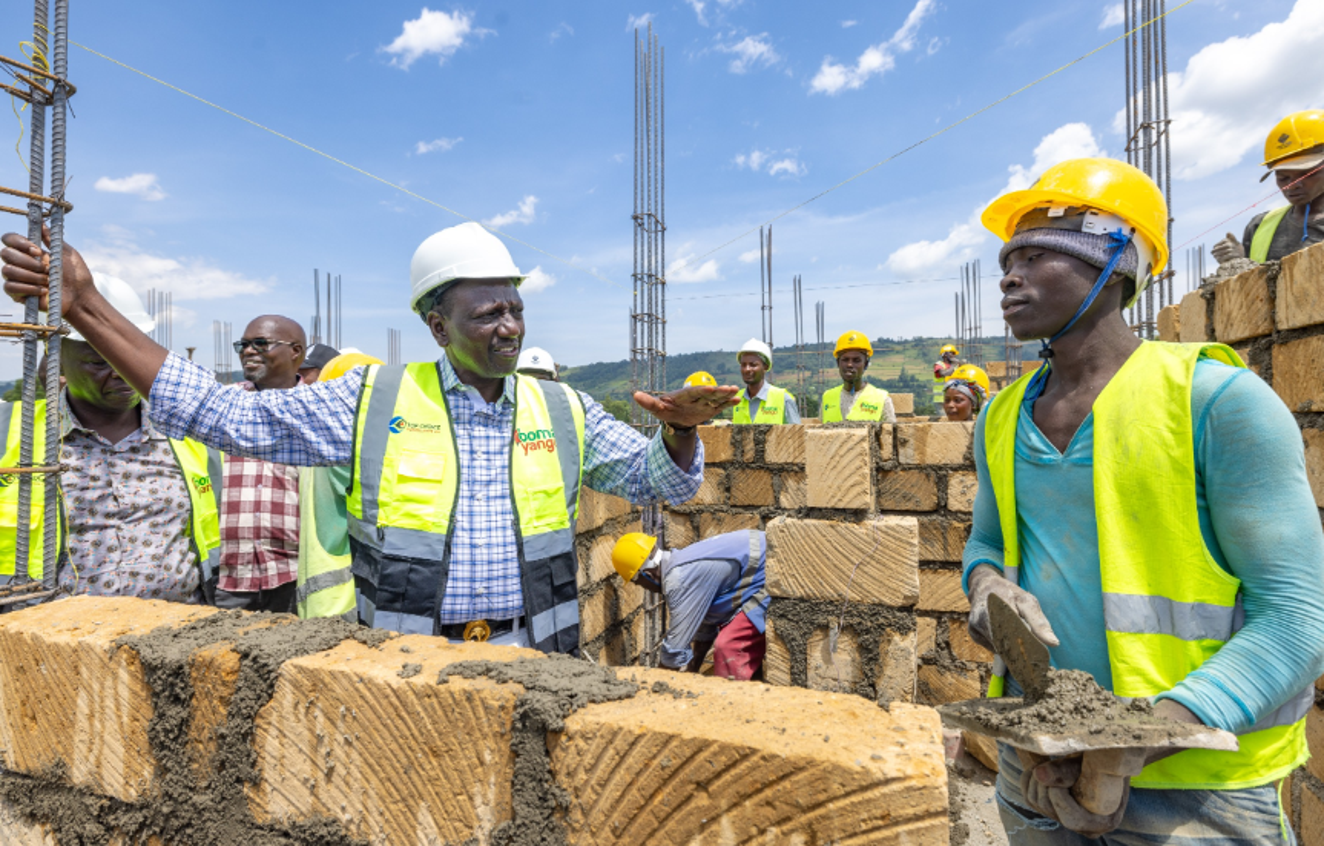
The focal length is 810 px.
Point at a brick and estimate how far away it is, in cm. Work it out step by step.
Location: (844, 556)
Opposite edges: (767, 556), (916, 562)
Size in pixels = sqrt((916 - 767)**2 + (562 - 556)**2) = 149 px
Actual size ~ 37.5 cm
Distance from the camera = focal length * actual size / size in pixels = 810 * 37.5 / 149 = 203.9 cm
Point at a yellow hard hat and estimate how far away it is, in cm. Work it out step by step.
Location: (1099, 197)
Opposite edges: (990, 203), (1166, 217)
Size in pixels = sqrt((1166 - 990)**2 + (217 - 203)**2) = 177 px
Actual size ~ 31.3 cm
Distance from the camera = focal length * actual size / size in pixels = 810 * 31.3 / 177 = 143.2 cm
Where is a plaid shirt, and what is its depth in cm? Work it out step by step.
Location: (477, 447)
Opposite edges: (151, 396), (689, 498)
Size in pixels = sqrt((689 - 151)**2 + (498 - 396)**2) = 548 px
Actual size ~ 122.4 cm
Distance from the camera = focal length * actual size / size in pixels = 810 * 122.4 / 548 = 180.9 cm
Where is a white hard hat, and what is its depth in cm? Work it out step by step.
Location: (459, 260)
Opposite edges: (410, 270), (510, 251)
Size in pixels = sqrt((510 - 410)**2 + (270 - 251)**2) = 102 px
Actual size ~ 23.9 cm
Distance from the camera = focal length * actual size / size in pixels = 810 * 23.9 / 102 = 189.8 cm
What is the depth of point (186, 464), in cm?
228.5
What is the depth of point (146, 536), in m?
2.15
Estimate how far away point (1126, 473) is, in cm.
128.8
